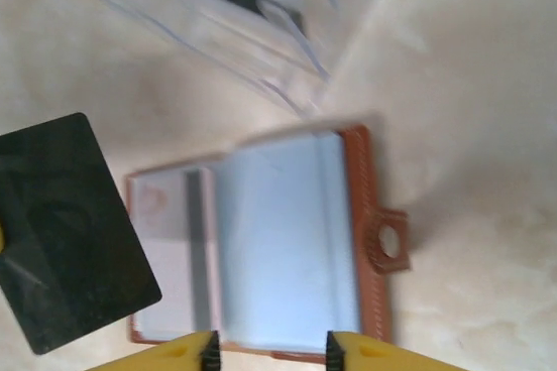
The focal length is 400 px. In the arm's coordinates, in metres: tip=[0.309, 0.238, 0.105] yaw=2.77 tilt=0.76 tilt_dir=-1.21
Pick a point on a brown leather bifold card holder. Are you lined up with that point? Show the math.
Brown leather bifold card holder: at (272, 244)
Going straight down, the gripper lands at: (381, 301)
Error right in the image ~ -0.050 m
Error up in the image ~ 0.023 m
Image right, in the arm's axes = (cos(yaw), sin(yaw)) = (cos(2.77), sin(2.77)) = (-0.932, 0.363)
Image up, in the arm's axes = (-sin(yaw), cos(yaw)) = (-0.363, -0.932)
Move = error right * image right + error up * image up = -0.050 * (-0.932, 0.363) + 0.023 * (-0.363, -0.932) = (0.038, -0.040) m
New position = tip + move = (0.309, 0.238) + (0.038, -0.040) = (0.347, 0.198) m
Length of the move = sqrt(0.038**2 + (-0.040)**2) = 0.055 m
Lined up (within 0.02 m)? 0.055 >= 0.02, so no
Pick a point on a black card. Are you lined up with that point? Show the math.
Black card: at (73, 271)
Going straight down, the gripper lands at: (381, 301)
Error right in the image ~ -0.103 m
Error up in the image ~ 0.014 m
Image right, in the arm's axes = (cos(yaw), sin(yaw)) = (cos(2.77), sin(2.77)) = (-0.932, 0.363)
Image up, in the arm's axes = (-sin(yaw), cos(yaw)) = (-0.363, -0.932)
Move = error right * image right + error up * image up = -0.103 * (-0.932, 0.363) + 0.014 * (-0.363, -0.932) = (0.091, -0.050) m
New position = tip + move = (0.309, 0.238) + (0.091, -0.050) = (0.400, 0.188) m
Length of the move = sqrt(0.091**2 + (-0.050)**2) = 0.104 m
Lined up (within 0.02 m)? 0.104 >= 0.02, so no
